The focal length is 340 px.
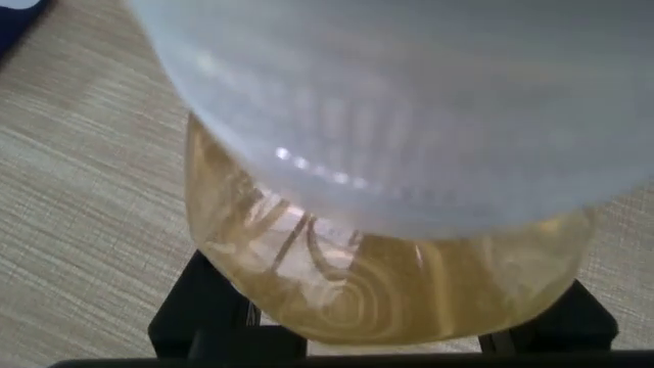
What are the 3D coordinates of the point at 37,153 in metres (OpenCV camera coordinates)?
(-0.185, -0.019, 0.213)

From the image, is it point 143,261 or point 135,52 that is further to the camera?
point 135,52

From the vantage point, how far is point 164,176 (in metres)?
0.204

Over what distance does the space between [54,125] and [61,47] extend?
0.207 feet

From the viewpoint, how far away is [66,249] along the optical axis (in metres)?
0.193

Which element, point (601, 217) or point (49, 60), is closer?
point (601, 217)

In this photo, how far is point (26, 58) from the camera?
0.775 ft

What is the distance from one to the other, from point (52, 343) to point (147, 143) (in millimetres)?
120

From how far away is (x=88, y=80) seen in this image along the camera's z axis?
22.9 centimetres

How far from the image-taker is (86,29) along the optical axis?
243 millimetres

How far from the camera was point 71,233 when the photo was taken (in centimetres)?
19.5

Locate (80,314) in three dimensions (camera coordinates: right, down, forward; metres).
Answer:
(-0.134, 0.072, 0.181)

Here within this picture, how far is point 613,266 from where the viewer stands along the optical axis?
0.574ft

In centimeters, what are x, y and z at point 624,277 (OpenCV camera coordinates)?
(15.6, 4.9, 17.3)

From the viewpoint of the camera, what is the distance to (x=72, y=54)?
0.236 metres

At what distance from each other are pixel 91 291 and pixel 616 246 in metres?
0.287

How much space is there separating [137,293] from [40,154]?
11.6cm

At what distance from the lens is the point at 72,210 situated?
0.656ft

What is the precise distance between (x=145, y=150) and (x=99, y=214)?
1.80 inches

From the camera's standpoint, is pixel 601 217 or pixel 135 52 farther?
pixel 135 52

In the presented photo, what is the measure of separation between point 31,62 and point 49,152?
76 mm
